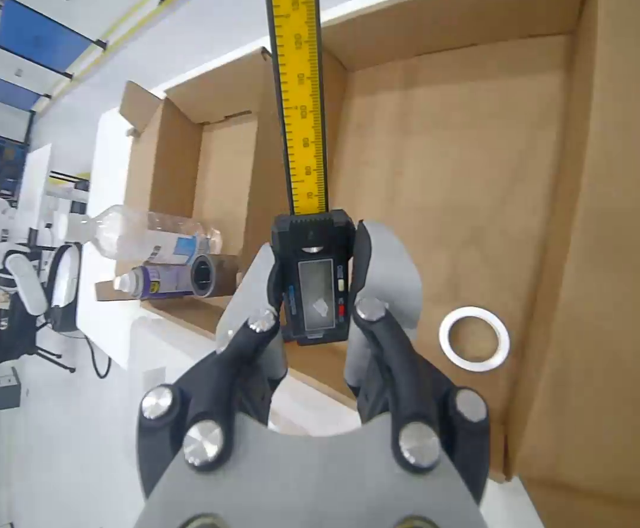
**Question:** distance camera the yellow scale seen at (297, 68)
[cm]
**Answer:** About 9.3 centimeters.

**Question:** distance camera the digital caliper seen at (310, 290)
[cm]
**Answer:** About 12.5 centimeters.

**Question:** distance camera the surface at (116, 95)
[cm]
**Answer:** About 274.0 centimeters.

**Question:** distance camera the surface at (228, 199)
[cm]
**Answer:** About 40.7 centimeters.

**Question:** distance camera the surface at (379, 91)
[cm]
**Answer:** About 27.9 centimeters.

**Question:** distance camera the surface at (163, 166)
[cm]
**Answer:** About 41.9 centimeters.

